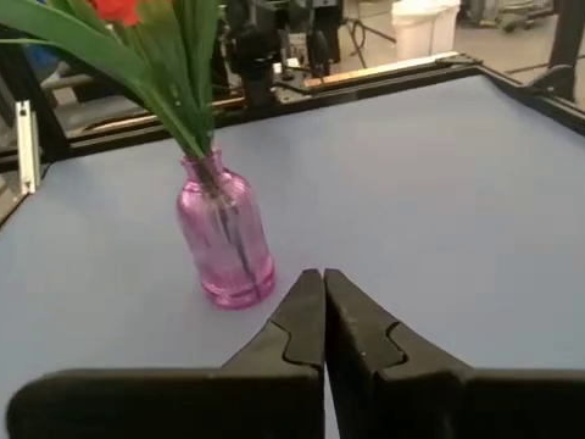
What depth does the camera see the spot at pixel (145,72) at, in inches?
8.9
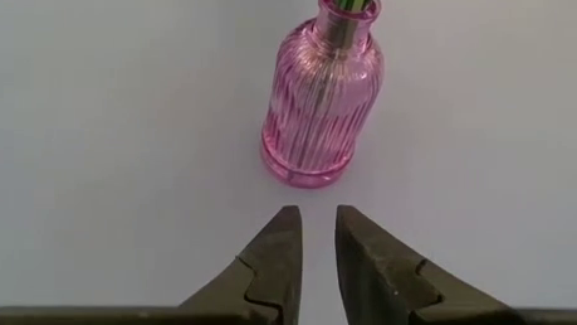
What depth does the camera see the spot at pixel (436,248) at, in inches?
10.5
